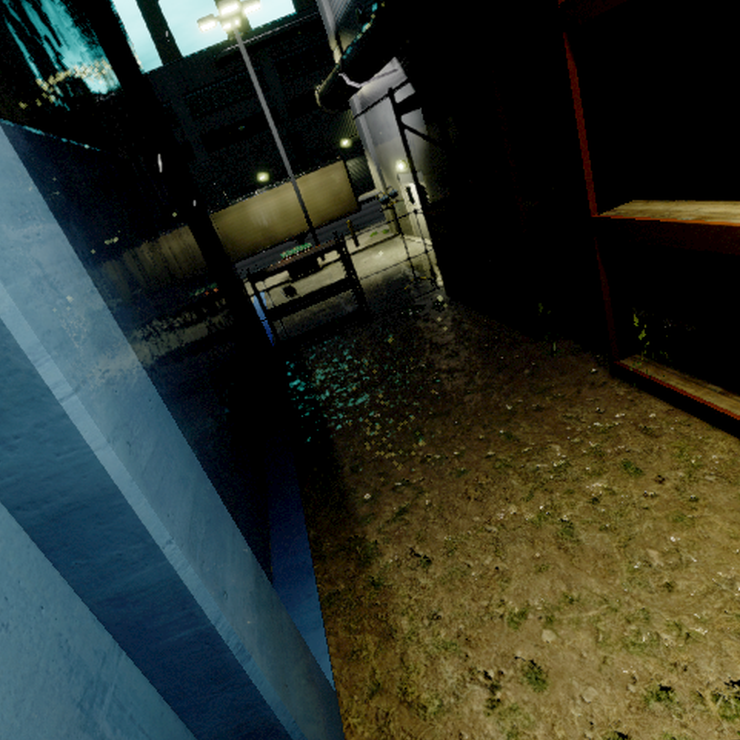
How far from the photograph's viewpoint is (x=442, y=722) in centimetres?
370

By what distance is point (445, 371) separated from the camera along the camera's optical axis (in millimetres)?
8911

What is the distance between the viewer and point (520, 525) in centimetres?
519

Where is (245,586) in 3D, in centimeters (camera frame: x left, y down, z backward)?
(79, 137, -301)

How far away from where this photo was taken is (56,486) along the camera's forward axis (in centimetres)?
202

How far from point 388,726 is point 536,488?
9.50 ft

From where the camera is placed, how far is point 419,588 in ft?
16.0

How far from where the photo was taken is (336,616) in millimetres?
4883

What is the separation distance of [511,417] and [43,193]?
19.4 feet

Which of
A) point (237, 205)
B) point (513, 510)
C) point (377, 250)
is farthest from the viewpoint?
point (237, 205)

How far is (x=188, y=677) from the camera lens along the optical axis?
99.1 inches

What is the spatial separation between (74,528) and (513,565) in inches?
157

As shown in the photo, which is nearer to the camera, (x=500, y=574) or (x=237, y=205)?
(x=500, y=574)

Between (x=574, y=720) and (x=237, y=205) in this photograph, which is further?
(x=237, y=205)

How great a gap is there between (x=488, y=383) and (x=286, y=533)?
3936mm

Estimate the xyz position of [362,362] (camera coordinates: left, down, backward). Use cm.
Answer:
(18, -14, -1062)

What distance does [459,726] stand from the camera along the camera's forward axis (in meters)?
3.64

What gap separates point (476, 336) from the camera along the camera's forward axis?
32.3 feet

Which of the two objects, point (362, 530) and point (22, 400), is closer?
point (22, 400)

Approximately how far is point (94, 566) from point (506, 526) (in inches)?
163

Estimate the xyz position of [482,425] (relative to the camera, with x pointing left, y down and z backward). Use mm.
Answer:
(-1574, 802, -7043)

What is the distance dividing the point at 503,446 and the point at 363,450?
2.11 meters

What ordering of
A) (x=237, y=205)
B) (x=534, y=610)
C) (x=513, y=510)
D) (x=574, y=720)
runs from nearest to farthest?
1. (x=574, y=720)
2. (x=534, y=610)
3. (x=513, y=510)
4. (x=237, y=205)
